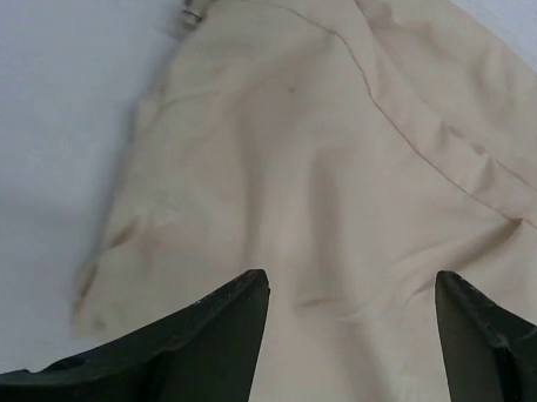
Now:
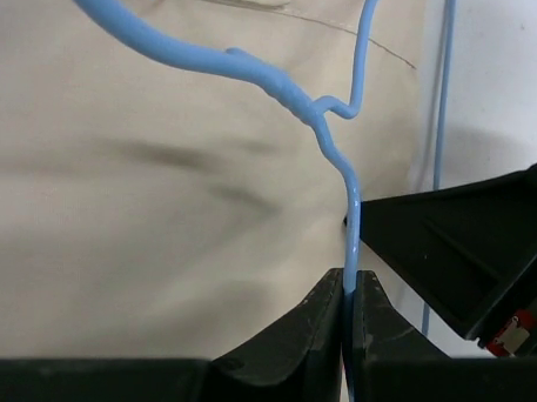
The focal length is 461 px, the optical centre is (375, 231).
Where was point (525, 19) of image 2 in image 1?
out of view
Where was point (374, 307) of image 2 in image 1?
on the gripper
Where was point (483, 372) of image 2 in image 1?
on the gripper
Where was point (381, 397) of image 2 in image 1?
on the gripper
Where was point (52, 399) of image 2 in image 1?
on the gripper
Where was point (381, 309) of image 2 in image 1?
on the gripper
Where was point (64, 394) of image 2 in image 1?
on the gripper
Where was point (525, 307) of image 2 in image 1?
out of view
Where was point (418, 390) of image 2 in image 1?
on the gripper
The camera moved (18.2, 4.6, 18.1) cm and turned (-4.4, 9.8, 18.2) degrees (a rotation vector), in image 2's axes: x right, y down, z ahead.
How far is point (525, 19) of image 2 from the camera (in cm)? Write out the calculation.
In image 1: out of view, so can't triangulate
Depth ~ 28.5 cm
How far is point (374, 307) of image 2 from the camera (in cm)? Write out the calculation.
In image 1: it moves with the camera, so can't triangulate
Depth ~ 10.9 cm
